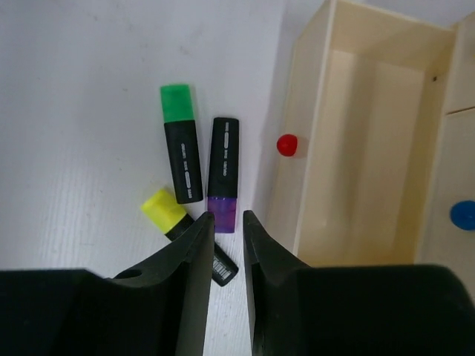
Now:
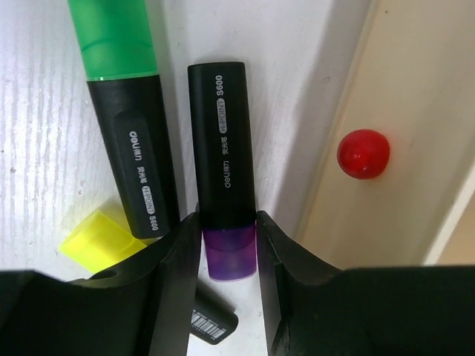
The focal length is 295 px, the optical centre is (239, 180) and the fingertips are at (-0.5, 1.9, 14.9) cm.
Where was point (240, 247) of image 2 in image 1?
[230, 210]
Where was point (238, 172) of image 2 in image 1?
[231, 168]
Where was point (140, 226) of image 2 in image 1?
[182, 195]
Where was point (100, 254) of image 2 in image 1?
[159, 211]
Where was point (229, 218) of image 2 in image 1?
[224, 192]
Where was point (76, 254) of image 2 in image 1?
[147, 211]
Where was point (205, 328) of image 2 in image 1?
[217, 269]
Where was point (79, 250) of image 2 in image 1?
[149, 208]
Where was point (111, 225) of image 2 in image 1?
[166, 196]
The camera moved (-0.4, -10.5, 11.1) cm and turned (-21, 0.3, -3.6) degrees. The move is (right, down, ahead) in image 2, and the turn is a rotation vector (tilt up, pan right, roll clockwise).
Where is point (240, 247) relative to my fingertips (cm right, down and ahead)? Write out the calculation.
In image 1: (230, 210)
Lens distortion: small
Corrected for the turn = (230, 210) rotated by (21, -0.3, 3.6) degrees = (230, 99)
Shift in y = 99 - 247 = -148 px
Pixels from centre = 99 - 180 = -81 px
Depth = (focal length * move down - pixels from centre * move ahead) / shift = (295 * (-10.5) - (-81) * 11.1) / (-148) = (-3097.5 - (-899.1)) / (-148) = -2198.4 / (-148) = 14.9 cm
Right of the camera = (x - centre x) * depth / focal length = (240 - 239) * 14.9 / 295 = 0.1 cm
Down from the camera = (y - centre y) * depth / focal length = (247 - 180) * 14.9 / 295 = 3.4 cm
Offset = (right, down, depth) - fingertips = (0.1, 3.4, 14.9) - (-0.5, 1.9, 14.9) = (0.6, 1.5, 0.0) cm
Would the fingertips close on that exact spot? yes
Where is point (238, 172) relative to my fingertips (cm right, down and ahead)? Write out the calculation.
In image 1: (231, 168)
Lens distortion: small
Corrected for the turn = (231, 168) rotated by (21, -0.3, 3.6) degrees = (233, 52)
Shift in y = 52 - 172 = -120 px
Pixels from centre = 52 - 180 = -128 px
Depth = (focal length * move down - pixels from centre * move ahead) / shift = (295 * (-10.5) - (-128) * 11.1) / (-120) = (-3097.5 - (-1420.8)) / (-120) = -1676.7 / (-120) = 14.0 cm
Right of the camera = (x - centre x) * depth / focal length = (238 - 239) * 14.0 / 295 = 0.0 cm
Down from the camera = (y - centre y) * depth / focal length = (172 - 180) * 14.0 / 295 = -0.4 cm
Offset = (right, down, depth) - fingertips = (0.0, -0.4, 14.0) - (-0.5, 1.9, 14.9) = (0.5, -2.3, -0.9) cm
Would the fingertips close on that exact spot? no
